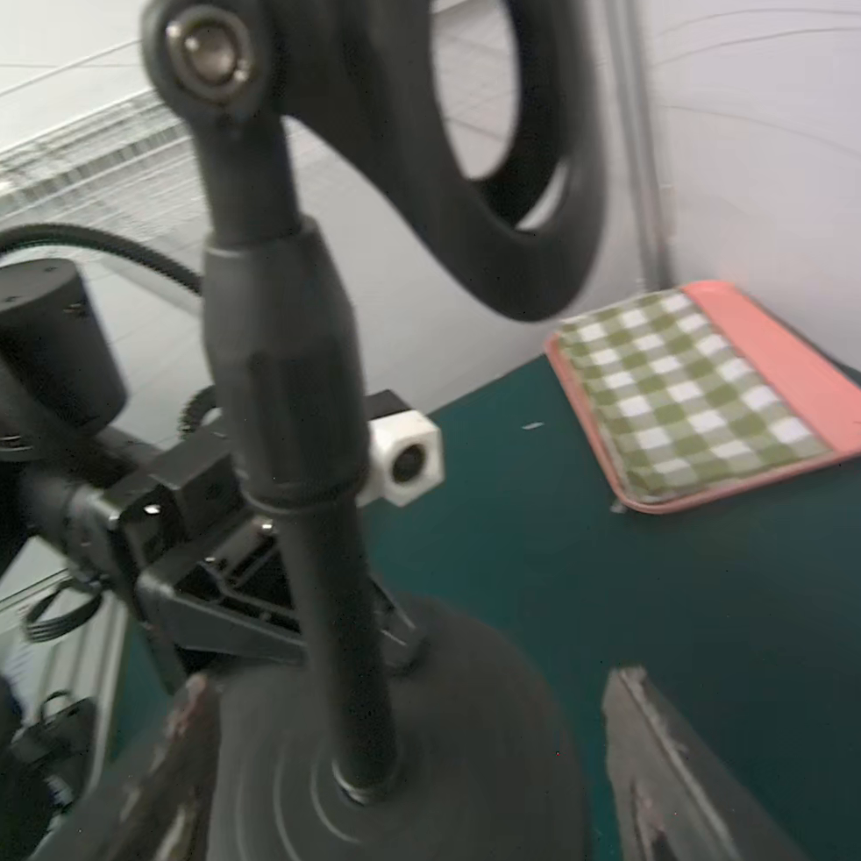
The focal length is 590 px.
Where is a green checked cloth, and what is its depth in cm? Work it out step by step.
Location: (696, 423)
Edge pixels: (601, 430), (747, 362)
Size in pixels = sqrt((747 - 601)^2 + (430 - 362)^2) = 161 px
Physical size ≈ 15.2 cm
Distance = focal length * physical size / size in pixels = 590 * 15.2 / 161 = 55.7 cm
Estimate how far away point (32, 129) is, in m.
0.539
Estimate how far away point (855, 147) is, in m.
0.473
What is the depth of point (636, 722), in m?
0.077
